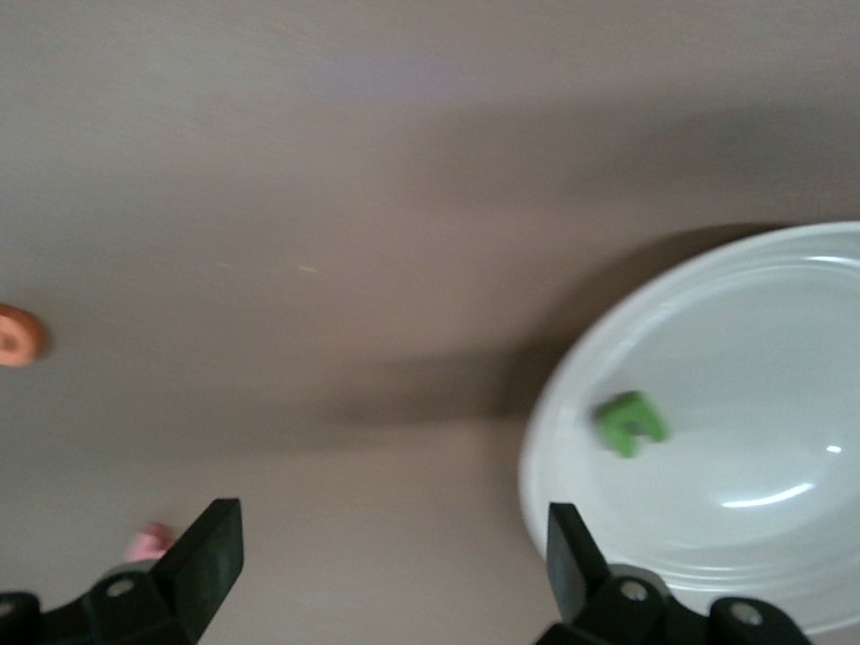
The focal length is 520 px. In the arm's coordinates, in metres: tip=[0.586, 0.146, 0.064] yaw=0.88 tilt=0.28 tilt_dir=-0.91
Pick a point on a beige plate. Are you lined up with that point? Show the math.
Beige plate: at (753, 336)
Where the gripper would land: (416, 402)
Error right in the picture ≈ 0.133 m
Error up in the picture ≈ 0.036 m
Picture right, in the arm's axes = (cos(yaw), sin(yaw)) = (cos(0.88), sin(0.88)) = (0.637, 0.771)
Picture up, in the arm's axes = (-sin(yaw), cos(yaw)) = (-0.771, 0.637)
Move = error right × picture right + error up × picture up = 0.133 × (0.637, 0.771) + 0.036 × (-0.771, 0.637) = (0.057, 0.125) m
New position = tip + move = (0.586, 0.146) + (0.057, 0.125) = (0.643, 0.271) m
Length of the move = √(0.057² + 0.125²) = 0.137 m
Lined up (within 0.02 m)? 0.137 ≥ 0.02, so no
